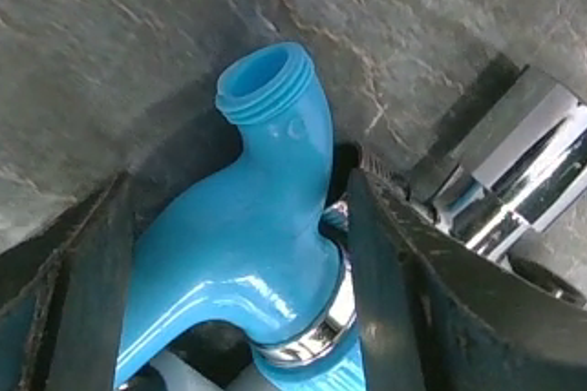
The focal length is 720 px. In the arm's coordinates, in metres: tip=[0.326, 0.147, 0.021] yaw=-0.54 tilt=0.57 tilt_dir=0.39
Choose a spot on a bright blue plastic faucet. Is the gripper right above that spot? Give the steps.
Bright blue plastic faucet: at (240, 254)
Where the gripper would land: (240, 186)
Gap right in the image ≈ -0.005 m
Gap up in the image ≈ -0.008 m
Image right, in the arm's axes = (cos(yaw), sin(yaw)) = (cos(-0.54), sin(-0.54)) = (0.858, -0.514)
Image up, in the arm's axes = (-sin(yaw), cos(yaw)) = (0.514, 0.858)
Move = gap right × image right + gap up × image up = -0.005 × (0.858, -0.514) + (-0.008) × (0.514, 0.858) = (-0.008, -0.004) m
Target = tip + move = (0.326, 0.147) + (-0.008, -0.004) = (0.318, 0.143) m
Distance to move = √((-0.008)² + (-0.004)²) = 0.009 m
Lined up (within 0.02 m)? 0.009 < 0.02, so yes
